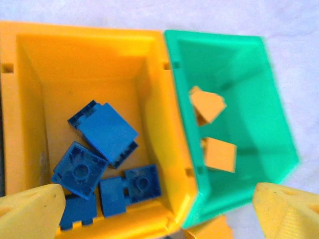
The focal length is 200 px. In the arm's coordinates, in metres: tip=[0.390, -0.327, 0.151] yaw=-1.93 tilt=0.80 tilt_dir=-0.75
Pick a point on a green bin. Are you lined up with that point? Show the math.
Green bin: pixel (249, 90)
Spot straight below the gripper: (121, 185)
Error right in the picture ≈ 0.144 m
Error up in the picture ≈ 0.103 m
Picture right, in the arm's axes = (cos(yaw), sin(yaw)) = (cos(-1.93), sin(-1.93)) = (-0.352, -0.936)
Picture up, in the arm's axes = (-sin(yaw), cos(yaw)) = (0.936, -0.352)
Move = error right × picture right + error up × picture up = 0.144 × (-0.352, -0.936) + 0.103 × (0.936, -0.352) = (0.046, -0.171) m
Goal = tip + move = (0.390, -0.327) + (0.046, -0.171) = (0.436, -0.498) m
Distance to move = √(0.046² + (-0.171)²) = 0.177 m
Lined up (within 0.02 m)? 0.177 ≥ 0.02, so no
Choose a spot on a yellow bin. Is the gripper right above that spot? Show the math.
Yellow bin: pixel (154, 124)
Spot straight below the gripper: (121, 185)
Error right in the picture ≈ 0.029 m
Error up in the picture ≈ 0.056 m
Picture right, in the arm's axes = (cos(yaw), sin(yaw)) = (cos(-1.93), sin(-1.93)) = (-0.352, -0.936)
Picture up, in the arm's axes = (-sin(yaw), cos(yaw)) = (0.936, -0.352)
Move = error right × picture right + error up × picture up = 0.029 × (-0.352, -0.936) + 0.056 × (0.936, -0.352) = (0.042, -0.047) m
Goal = tip + move = (0.390, -0.327) + (0.042, -0.047) = (0.432, -0.374) m
Distance to move = √(0.042² + (-0.047)²) = 0.063 m
Lined up (within 0.02 m)? 0.063 ≥ 0.02, so no
